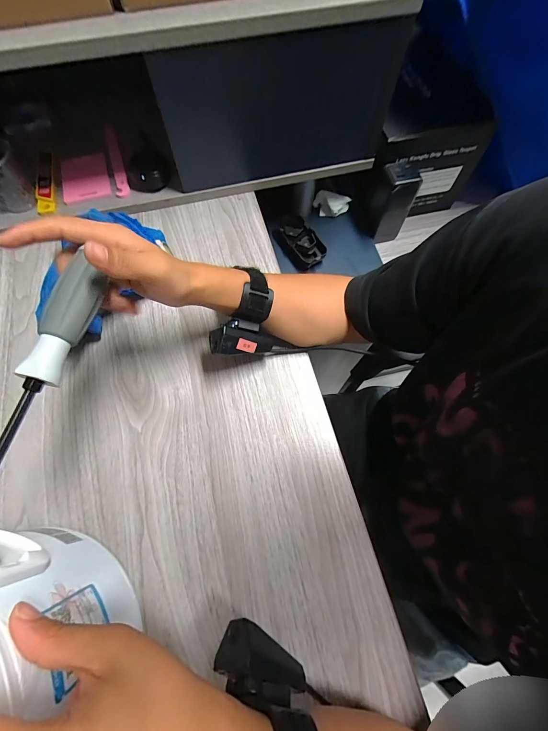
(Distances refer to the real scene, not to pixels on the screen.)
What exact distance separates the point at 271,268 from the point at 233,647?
1.327 feet

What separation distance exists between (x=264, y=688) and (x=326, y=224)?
641 millimetres

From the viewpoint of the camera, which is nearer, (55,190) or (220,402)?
(220,402)

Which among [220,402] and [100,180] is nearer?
[220,402]

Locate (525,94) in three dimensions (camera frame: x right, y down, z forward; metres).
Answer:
(0.361, -0.388, 0.452)

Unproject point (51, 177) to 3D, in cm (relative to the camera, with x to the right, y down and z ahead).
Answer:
(-33.3, -28.2, 47.2)

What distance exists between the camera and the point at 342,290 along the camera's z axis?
1.225ft

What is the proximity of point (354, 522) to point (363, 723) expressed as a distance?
140 millimetres

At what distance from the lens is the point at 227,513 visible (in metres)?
0.333

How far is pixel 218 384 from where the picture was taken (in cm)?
38.5

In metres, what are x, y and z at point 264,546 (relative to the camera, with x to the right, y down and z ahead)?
(-0.010, 0.184, 0.321)

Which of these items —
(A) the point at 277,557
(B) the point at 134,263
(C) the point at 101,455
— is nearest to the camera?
(B) the point at 134,263

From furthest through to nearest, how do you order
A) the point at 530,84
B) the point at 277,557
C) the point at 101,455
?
the point at 530,84, the point at 101,455, the point at 277,557

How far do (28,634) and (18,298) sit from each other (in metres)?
0.421

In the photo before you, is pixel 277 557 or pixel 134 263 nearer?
pixel 134 263

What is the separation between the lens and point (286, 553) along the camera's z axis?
31.9 centimetres

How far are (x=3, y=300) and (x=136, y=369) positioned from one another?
0.222m

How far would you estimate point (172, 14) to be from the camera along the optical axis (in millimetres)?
321

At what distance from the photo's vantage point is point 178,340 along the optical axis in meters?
0.406

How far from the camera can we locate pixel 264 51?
35.6 centimetres

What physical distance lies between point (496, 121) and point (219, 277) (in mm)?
517

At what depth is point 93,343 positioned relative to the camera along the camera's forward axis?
405mm

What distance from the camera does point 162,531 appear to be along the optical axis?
1.070 feet
